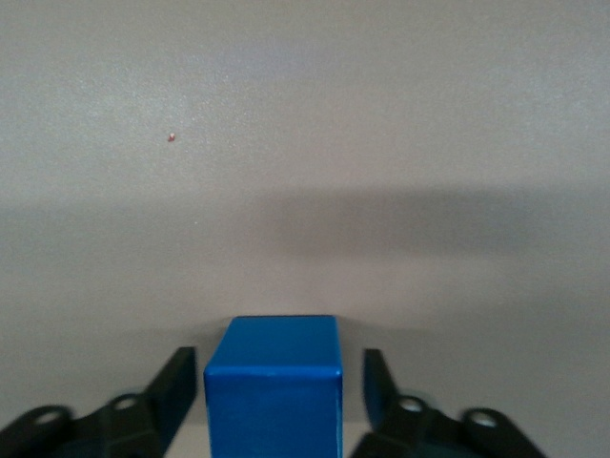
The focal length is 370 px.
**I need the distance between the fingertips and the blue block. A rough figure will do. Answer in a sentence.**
It measures 31 mm.

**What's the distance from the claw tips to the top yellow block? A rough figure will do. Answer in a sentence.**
I'd need a view that shows the top yellow block, and this one doesn't.

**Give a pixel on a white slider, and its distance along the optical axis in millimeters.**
I don't see the white slider anywhere in the frame.

